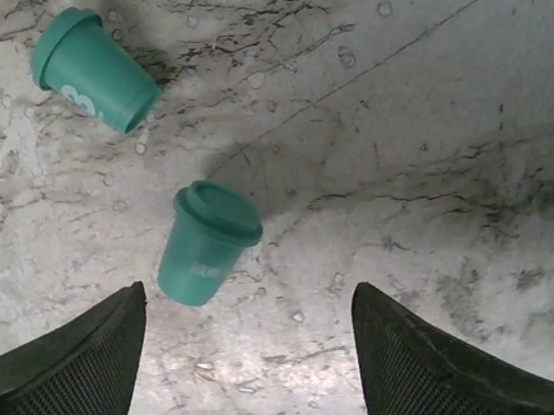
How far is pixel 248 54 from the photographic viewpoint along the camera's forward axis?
0.667 feet

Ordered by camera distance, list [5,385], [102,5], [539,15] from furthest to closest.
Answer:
[102,5]
[539,15]
[5,385]

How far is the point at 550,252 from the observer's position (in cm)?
19.5

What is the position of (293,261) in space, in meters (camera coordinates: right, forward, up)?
(0.007, 0.210, -0.023)

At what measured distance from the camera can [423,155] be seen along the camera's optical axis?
198mm

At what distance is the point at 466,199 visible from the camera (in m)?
0.198

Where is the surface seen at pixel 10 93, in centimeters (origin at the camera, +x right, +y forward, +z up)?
(-11.8, 21.9, 5.1)

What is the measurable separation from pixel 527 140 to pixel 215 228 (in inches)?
4.77

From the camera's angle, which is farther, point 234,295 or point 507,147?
point 234,295

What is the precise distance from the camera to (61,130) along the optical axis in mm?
218

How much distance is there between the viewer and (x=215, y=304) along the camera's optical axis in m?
0.216

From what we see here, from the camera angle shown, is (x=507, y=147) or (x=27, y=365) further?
(x=507, y=147)

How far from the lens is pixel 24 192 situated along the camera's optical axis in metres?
0.223

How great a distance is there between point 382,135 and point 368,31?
0.130 ft

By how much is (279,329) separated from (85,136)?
0.389ft

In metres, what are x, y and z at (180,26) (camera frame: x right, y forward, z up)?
(-0.039, 0.206, 0.073)

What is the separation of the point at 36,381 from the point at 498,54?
0.186 m

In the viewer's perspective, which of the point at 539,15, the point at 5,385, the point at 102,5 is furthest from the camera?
the point at 102,5

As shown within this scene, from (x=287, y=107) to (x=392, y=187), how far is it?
5.3cm

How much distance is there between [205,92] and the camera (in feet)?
0.680

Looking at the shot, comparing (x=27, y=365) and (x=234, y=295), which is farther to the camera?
(x=234, y=295)

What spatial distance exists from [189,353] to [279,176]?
0.293 ft

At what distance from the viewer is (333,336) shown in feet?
0.691
